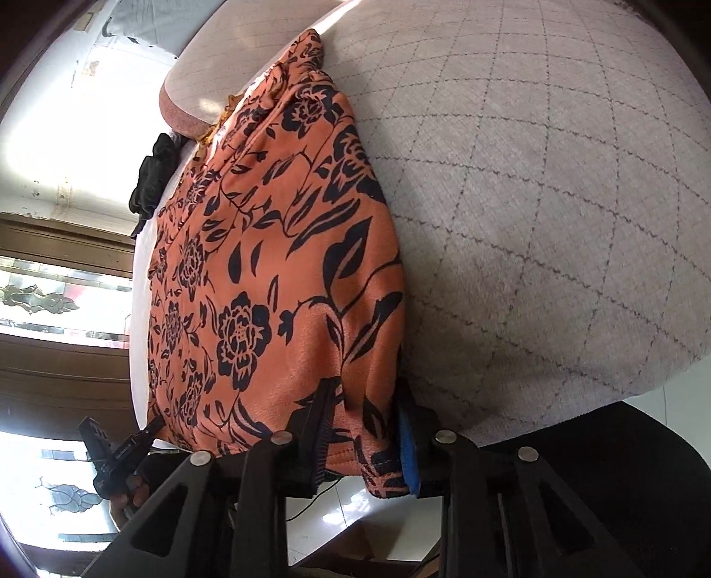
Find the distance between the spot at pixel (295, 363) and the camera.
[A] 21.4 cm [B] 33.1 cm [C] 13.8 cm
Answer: C
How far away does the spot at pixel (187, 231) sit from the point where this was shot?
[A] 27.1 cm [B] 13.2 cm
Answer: A
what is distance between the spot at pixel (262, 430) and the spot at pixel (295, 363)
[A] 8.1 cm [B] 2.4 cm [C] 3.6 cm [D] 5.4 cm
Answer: D
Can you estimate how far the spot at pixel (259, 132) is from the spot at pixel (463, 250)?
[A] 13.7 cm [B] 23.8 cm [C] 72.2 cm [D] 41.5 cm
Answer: B
